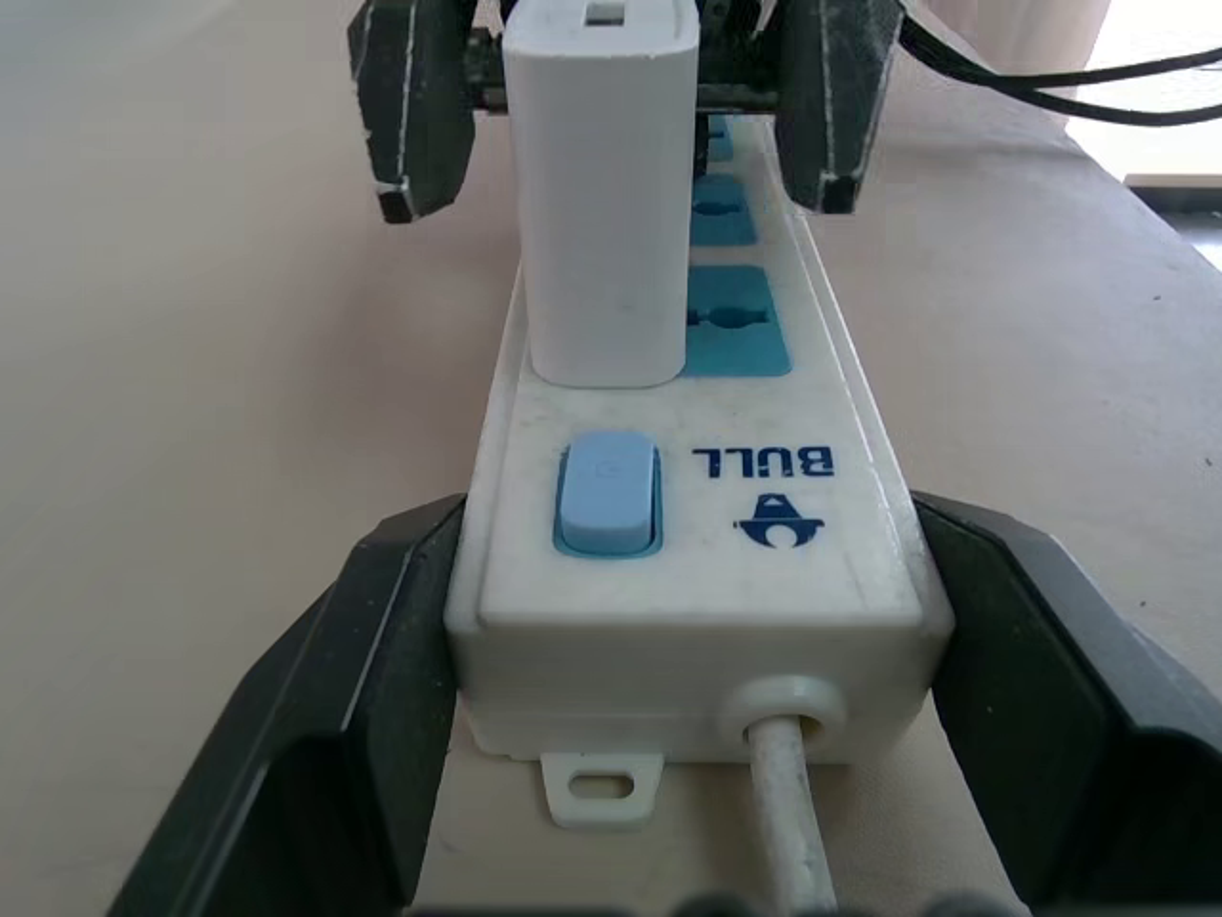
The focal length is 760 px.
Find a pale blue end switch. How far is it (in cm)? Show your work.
Pixel: (604, 511)
Edge pixels: (560, 492), (654, 495)
Size in the image = √((654 − 560)² + (495 − 492)²) = 94 px
Real size ≈ 1.1 cm
Distance = focal length × real size / size in the image = 760 × 1.1 / 94 = 8.9 cm
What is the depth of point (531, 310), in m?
0.104
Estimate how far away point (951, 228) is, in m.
0.215
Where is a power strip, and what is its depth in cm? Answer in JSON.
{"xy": [787, 597], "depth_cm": 8.3}
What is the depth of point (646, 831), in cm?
9.8
